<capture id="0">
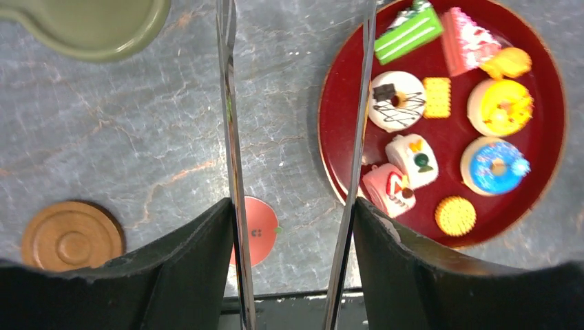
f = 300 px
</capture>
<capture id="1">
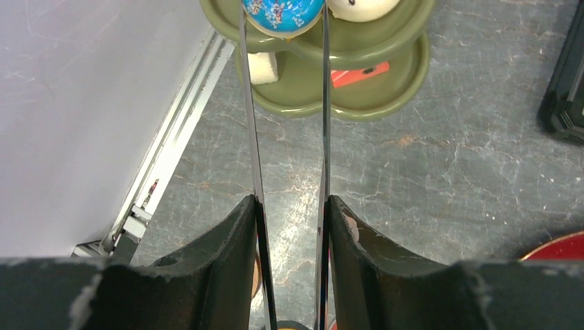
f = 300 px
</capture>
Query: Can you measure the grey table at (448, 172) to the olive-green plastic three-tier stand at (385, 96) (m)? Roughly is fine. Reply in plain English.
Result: Best guess: 0.12 metres.
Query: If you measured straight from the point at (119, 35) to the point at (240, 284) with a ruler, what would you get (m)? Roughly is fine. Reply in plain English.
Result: Close to 0.37 metres.
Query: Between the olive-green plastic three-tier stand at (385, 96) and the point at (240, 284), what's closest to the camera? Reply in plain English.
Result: That would be the point at (240, 284).
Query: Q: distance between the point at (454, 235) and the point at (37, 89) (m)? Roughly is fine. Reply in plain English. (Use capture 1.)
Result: ~0.48 metres
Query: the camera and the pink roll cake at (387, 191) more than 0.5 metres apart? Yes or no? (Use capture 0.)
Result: No.
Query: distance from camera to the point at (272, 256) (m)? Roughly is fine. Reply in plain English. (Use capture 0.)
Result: Somewhere near 0.36 metres.
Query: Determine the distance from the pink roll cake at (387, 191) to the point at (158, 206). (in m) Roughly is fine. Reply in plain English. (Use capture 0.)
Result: roughly 0.26 metres
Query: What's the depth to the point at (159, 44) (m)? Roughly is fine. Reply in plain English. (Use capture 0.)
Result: Somewhere near 0.34 metres.
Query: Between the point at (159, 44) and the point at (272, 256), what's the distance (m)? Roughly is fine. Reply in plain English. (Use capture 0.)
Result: Straight line: 0.28 metres.
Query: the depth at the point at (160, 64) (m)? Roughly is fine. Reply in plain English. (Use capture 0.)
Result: Close to 0.34 metres.
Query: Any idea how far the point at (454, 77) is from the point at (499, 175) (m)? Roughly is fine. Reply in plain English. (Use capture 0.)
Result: I'd say 0.13 metres.
